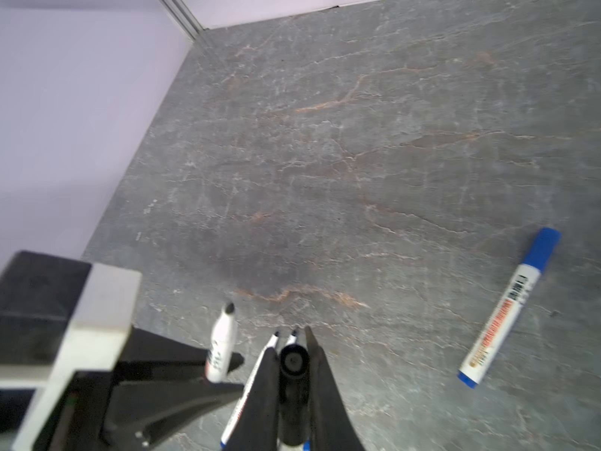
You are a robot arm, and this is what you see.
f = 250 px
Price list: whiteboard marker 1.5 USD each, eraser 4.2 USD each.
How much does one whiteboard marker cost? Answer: 1.5 USD
distance camera the point near x=293, y=361 Answer: 0.08 m
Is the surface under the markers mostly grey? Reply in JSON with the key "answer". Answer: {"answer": "yes"}
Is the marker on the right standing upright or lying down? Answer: It is lying down on its side.
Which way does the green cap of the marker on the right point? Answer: The cap is blue, not green; it points toward the upper right.
